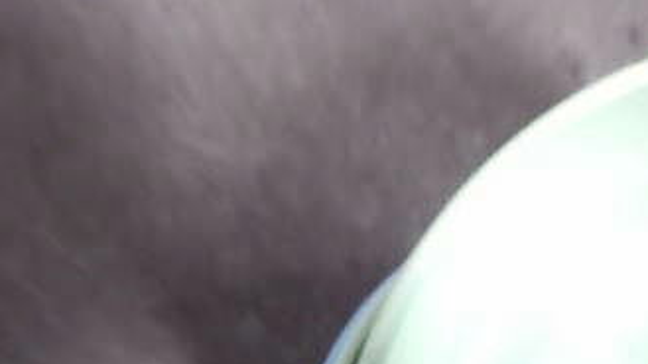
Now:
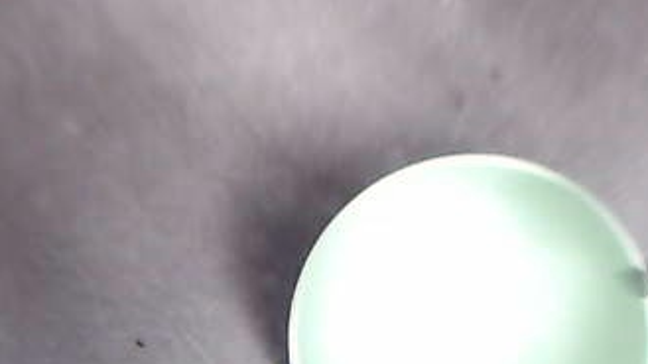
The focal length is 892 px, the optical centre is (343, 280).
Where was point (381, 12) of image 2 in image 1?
out of view
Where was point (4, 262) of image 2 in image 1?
out of view
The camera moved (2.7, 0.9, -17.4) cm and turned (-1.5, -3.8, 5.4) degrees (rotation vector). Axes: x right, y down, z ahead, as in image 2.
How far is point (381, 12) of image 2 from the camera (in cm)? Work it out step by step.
In image 1: out of view, so can't triangulate
Estimated depth ≈ 45.5 cm
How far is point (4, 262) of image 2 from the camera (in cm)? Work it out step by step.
In image 1: out of view, so can't triangulate
Estimated depth ≈ 40.5 cm
